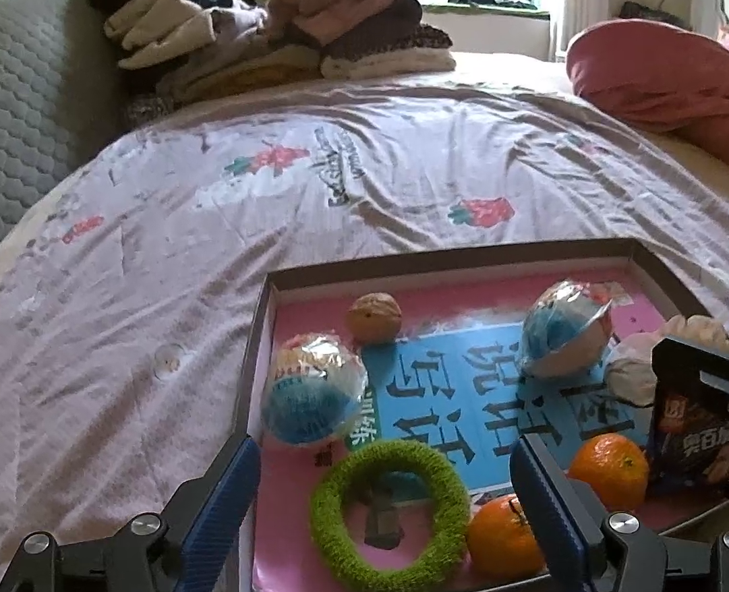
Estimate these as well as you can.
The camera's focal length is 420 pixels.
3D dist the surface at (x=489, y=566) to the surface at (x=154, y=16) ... 1347 millimetres
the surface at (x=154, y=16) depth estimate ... 877 millimetres
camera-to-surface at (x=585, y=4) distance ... 2013 millimetres
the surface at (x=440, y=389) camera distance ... 235 millimetres
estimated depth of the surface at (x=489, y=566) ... 133 millimetres
